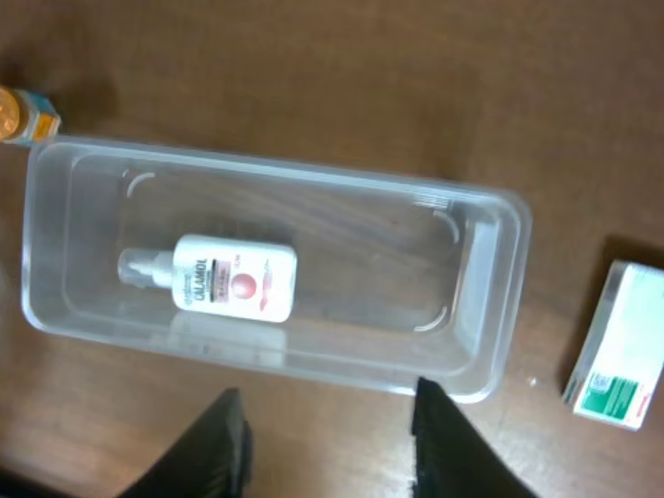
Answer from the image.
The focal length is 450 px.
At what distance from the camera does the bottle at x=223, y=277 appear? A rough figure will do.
The camera is 35 centimetres from the bottle at x=223, y=277.
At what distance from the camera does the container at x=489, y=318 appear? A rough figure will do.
The camera is 29 centimetres from the container at x=489, y=318.
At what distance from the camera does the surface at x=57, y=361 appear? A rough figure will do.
The camera is 41 centimetres from the surface at x=57, y=361.
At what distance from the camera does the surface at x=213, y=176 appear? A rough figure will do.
The camera is 38 centimetres from the surface at x=213, y=176.
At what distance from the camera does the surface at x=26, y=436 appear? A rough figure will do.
The camera is 42 centimetres from the surface at x=26, y=436.
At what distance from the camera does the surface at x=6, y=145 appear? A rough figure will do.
The camera is 39 centimetres from the surface at x=6, y=145.
